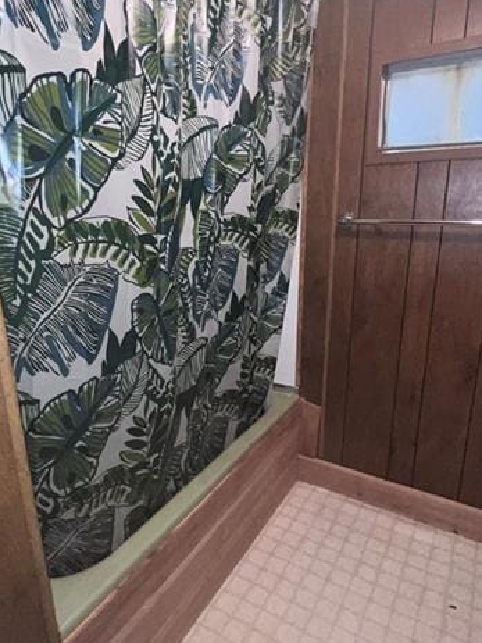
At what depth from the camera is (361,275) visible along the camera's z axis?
1.67 metres

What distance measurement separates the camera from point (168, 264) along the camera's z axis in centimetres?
111

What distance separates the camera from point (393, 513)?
5.88ft

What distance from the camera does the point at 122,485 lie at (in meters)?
1.14

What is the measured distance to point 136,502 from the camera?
119 cm

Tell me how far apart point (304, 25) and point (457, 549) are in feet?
6.31

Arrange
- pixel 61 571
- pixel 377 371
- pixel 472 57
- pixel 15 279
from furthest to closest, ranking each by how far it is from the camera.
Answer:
1. pixel 377 371
2. pixel 472 57
3. pixel 61 571
4. pixel 15 279

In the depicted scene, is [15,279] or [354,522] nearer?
[15,279]

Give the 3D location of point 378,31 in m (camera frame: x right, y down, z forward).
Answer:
(0.45, -0.96, 1.45)

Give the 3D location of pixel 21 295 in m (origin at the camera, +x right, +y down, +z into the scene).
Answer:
(-0.42, -0.05, 0.80)

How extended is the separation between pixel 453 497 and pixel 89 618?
1346mm

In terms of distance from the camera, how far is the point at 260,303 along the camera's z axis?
62.4 inches

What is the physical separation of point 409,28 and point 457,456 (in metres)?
1.47

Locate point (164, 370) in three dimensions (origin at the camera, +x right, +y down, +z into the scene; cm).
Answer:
(-21, 13, 119)

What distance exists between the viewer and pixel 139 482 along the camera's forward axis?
1187 millimetres

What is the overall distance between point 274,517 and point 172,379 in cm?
89

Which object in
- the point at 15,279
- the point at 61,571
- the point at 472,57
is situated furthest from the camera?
the point at 472,57

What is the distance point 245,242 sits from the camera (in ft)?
4.67

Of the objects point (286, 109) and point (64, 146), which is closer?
point (64, 146)

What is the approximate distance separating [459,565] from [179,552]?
3.31ft

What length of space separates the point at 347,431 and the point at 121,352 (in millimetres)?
1152

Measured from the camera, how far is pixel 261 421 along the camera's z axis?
1.73m
